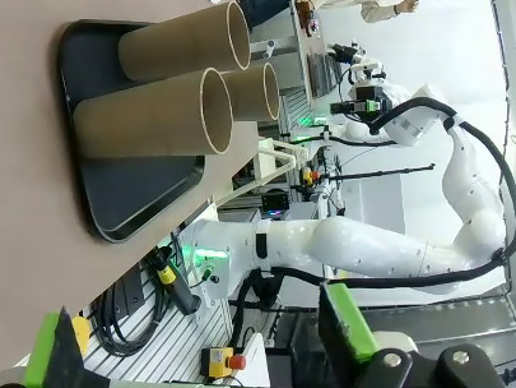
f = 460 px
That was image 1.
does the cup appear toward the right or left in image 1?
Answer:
left
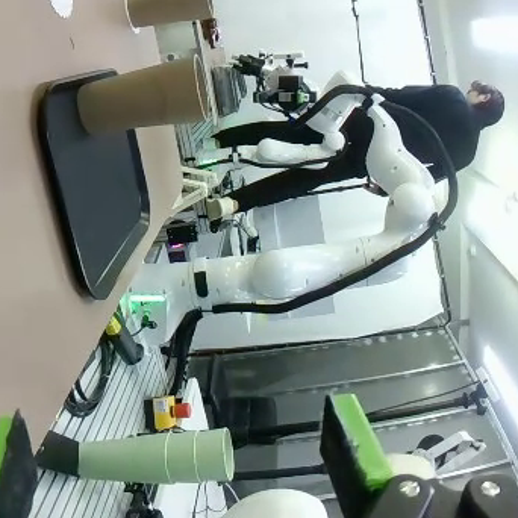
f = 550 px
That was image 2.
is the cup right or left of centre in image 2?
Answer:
left
